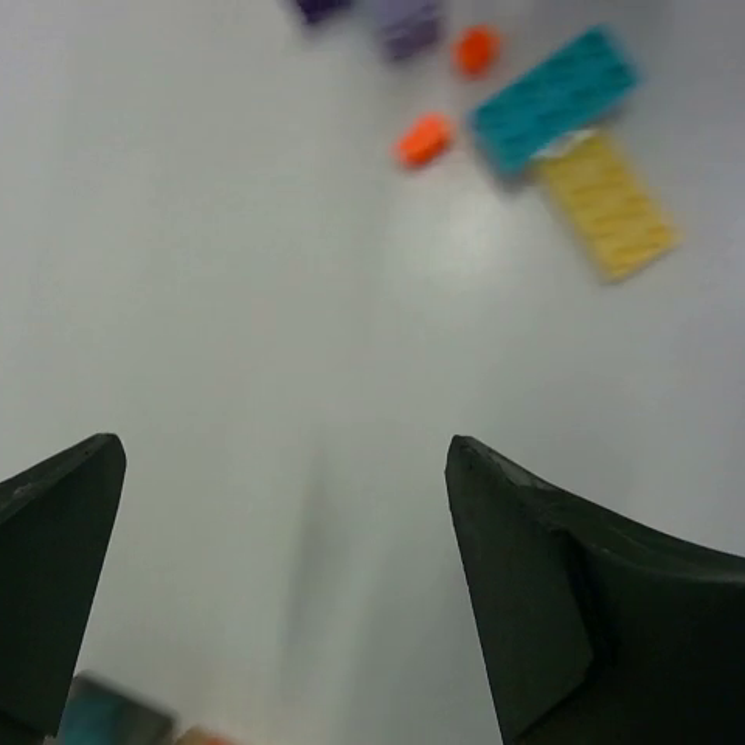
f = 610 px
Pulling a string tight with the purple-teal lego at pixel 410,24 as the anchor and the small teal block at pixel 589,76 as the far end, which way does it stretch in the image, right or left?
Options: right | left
right
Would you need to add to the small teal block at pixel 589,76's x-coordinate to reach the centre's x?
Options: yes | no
no
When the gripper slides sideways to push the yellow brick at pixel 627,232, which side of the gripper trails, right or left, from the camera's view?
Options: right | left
left
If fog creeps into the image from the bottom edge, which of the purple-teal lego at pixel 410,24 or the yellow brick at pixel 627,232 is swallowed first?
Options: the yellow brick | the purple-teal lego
the yellow brick
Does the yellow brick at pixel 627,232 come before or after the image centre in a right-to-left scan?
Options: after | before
before
